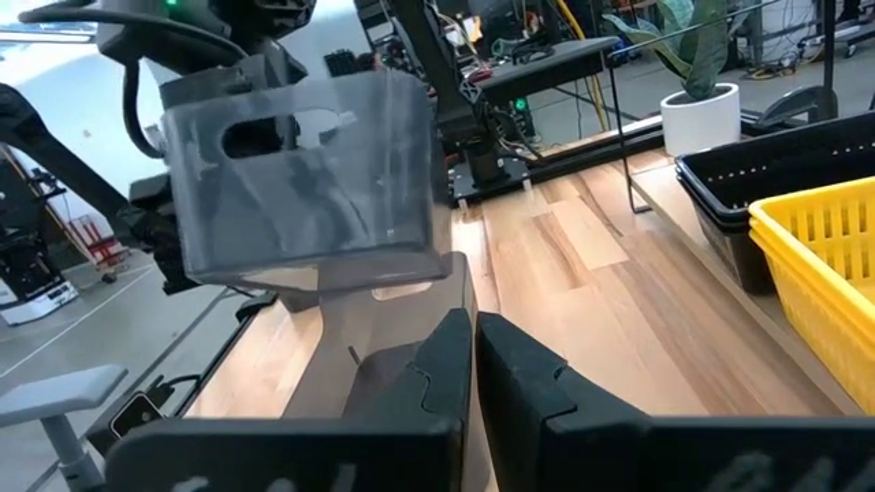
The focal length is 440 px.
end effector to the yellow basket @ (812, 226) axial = 12.4 cm
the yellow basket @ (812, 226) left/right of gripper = Right
